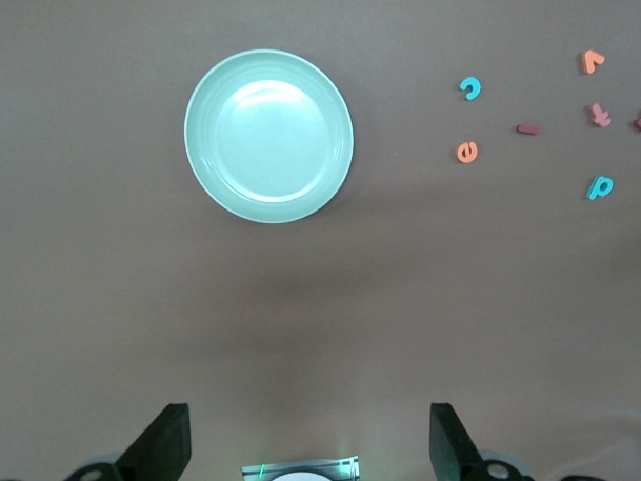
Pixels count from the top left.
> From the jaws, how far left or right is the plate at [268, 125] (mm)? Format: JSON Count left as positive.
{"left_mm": 73}
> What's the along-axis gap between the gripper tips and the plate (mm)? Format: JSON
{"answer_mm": 347}
